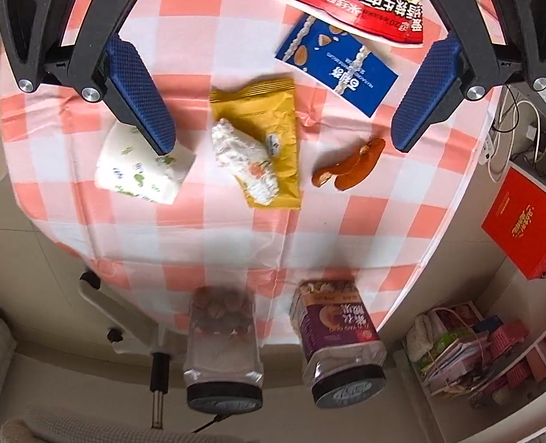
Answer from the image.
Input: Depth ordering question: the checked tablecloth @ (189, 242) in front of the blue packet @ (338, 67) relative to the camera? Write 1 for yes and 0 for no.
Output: 0
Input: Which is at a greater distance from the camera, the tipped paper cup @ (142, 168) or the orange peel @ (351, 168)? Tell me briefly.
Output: The orange peel.
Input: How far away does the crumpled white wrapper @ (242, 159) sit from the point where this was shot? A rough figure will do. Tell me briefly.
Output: Estimated at 23 centimeters.
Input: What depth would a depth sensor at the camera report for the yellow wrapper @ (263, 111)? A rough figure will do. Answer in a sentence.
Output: I'd estimate 23 centimeters.
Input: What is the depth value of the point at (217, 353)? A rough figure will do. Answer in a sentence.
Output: Its depth is about 29 centimeters.
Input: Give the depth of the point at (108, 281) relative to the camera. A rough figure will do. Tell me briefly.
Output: 34 centimeters or so.
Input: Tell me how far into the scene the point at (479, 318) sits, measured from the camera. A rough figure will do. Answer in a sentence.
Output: The depth is 98 centimeters.
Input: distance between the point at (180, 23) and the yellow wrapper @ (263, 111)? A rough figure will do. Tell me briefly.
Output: Looks like 12 centimeters.
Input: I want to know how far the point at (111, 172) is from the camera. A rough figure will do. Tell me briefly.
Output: 20 centimeters, roughly.
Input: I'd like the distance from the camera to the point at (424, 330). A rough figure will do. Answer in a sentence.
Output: I'd say 98 centimeters.
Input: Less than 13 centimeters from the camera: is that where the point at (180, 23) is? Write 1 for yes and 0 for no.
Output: 0
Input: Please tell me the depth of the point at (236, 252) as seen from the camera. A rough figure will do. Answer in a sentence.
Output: It's about 33 centimeters away.
